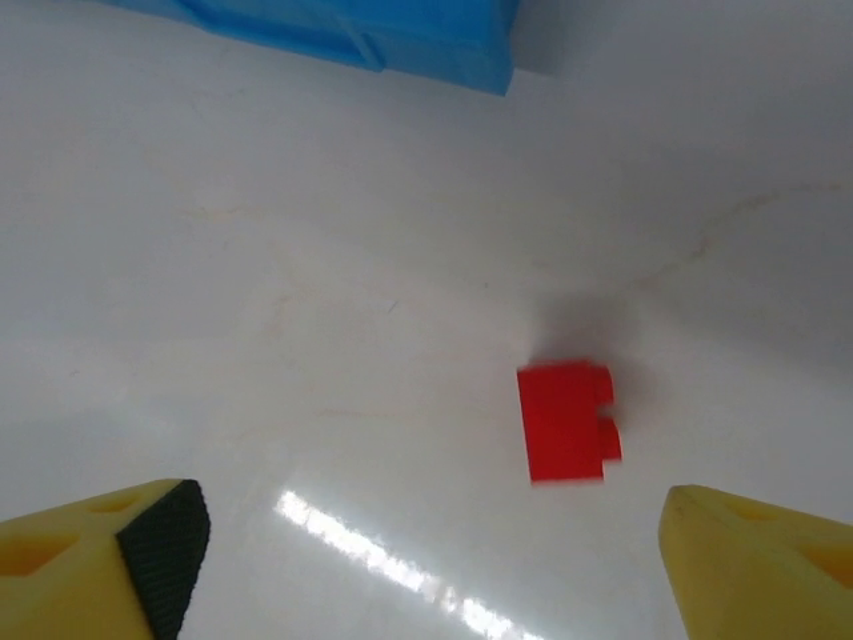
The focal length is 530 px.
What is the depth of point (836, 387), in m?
0.147
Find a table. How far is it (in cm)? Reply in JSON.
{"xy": [267, 266], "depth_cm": 20.2}
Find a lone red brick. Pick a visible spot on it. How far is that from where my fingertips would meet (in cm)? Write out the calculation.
Where the fingertips would meet: pixel (431, 507), depth: about 9.4 cm
Lone red brick: pixel (568, 422), depth: about 14.0 cm
Ahead = object depth - fingertip depth = 14.0 - 9.4 = 4.6 cm
Right of the fingertips: about 3.7 cm
Down from the fingertips: about -0.6 cm
Distance = sqrt(ahead^2 + right^2 + down^2) = sqrt(4.6^2 + 3.7^2 + (-0.6)^2) = 5.9 cm
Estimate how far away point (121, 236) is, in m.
0.223
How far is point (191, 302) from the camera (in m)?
0.212
